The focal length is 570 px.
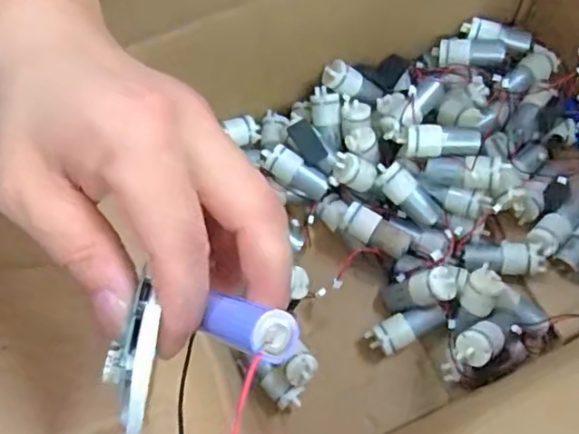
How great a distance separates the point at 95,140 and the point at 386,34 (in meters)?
0.434

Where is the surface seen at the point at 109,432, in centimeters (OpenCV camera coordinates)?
(-8.4, 10.0, 26.6)

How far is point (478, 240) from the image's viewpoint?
503 mm

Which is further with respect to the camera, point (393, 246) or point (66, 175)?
point (393, 246)

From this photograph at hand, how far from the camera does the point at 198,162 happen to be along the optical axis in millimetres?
167

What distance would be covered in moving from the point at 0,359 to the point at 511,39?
1.720ft

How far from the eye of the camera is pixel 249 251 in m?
0.172

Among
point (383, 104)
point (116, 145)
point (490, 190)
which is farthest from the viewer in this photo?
point (383, 104)

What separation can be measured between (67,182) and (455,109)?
0.412 meters

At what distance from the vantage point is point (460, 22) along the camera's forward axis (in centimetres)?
56.1

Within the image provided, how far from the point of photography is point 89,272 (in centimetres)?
17.0

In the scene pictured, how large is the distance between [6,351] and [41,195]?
117 millimetres

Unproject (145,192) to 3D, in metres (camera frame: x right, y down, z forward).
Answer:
(-0.039, -0.006, 0.154)

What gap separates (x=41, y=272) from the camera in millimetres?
277

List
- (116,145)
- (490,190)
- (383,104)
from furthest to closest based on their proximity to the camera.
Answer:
(383,104), (490,190), (116,145)

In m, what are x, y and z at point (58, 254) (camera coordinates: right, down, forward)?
(-0.068, 0.011, 0.170)

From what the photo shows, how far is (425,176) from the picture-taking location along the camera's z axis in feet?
1.604

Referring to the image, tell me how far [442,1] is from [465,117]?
0.370 feet

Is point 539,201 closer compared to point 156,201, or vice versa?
point 156,201

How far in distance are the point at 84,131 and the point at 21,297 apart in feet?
0.468

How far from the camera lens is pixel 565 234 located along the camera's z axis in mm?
492

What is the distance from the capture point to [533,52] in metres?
0.544

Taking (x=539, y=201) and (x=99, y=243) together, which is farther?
(x=539, y=201)
